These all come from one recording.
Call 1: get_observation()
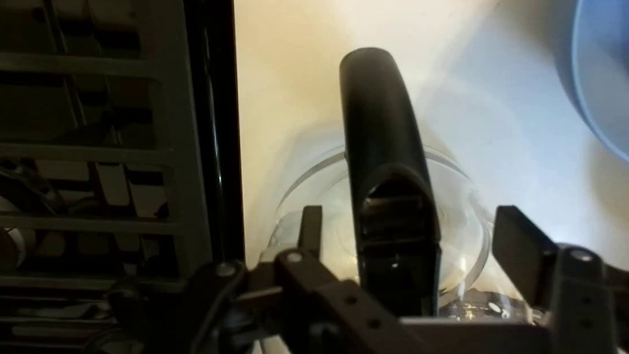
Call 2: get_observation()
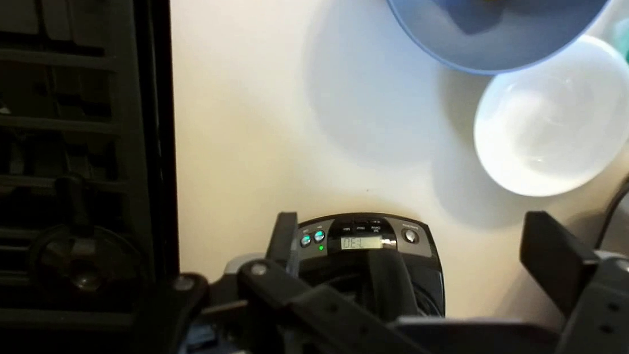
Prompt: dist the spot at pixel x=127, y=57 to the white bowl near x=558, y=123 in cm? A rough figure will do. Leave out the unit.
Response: 36

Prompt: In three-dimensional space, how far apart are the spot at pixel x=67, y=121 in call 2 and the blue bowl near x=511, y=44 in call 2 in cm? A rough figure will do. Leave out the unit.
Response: 35

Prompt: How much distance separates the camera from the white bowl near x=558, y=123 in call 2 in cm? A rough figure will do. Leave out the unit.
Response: 37

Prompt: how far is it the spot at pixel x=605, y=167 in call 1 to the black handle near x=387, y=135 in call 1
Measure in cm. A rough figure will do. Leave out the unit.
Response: 21

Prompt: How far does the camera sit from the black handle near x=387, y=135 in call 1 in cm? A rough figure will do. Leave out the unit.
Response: 15

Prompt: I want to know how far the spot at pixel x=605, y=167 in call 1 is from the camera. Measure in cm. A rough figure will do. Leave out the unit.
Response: 27

